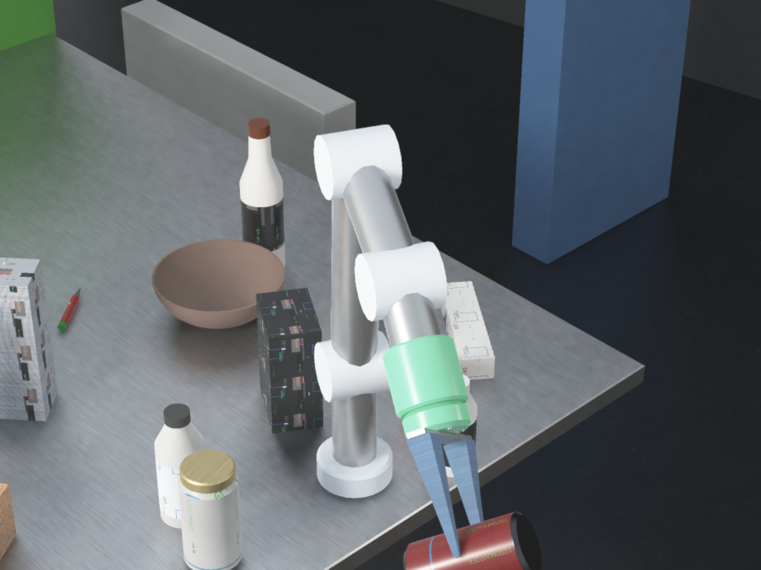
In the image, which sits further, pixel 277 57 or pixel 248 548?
pixel 277 57

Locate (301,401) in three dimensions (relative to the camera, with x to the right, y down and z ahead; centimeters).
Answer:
(-9.8, 14.5, 210.3)

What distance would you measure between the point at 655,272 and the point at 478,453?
171.4 centimetres

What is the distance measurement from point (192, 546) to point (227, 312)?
434mm

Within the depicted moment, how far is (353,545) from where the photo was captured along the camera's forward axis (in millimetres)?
1953

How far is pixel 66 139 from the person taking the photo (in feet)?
9.00

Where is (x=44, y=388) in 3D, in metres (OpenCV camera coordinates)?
(-0.421, 0.130, 2.122)

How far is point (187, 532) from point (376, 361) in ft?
0.94

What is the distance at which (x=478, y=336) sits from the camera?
2235mm

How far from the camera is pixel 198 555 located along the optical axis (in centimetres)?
189.2

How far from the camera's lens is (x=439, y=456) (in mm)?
1637

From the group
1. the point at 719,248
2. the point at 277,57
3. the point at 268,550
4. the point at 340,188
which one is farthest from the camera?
the point at 277,57

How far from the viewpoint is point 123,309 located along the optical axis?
2.35 metres

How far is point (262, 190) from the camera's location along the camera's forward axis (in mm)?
2338

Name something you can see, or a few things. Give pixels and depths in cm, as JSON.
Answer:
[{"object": "jar", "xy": [210, 510], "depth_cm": 185.2}, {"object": "marker", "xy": [69, 311], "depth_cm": 232.3}]

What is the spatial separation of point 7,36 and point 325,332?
3.430 feet

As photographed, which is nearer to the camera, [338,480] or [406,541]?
[338,480]

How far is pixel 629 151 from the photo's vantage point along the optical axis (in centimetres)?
377.8
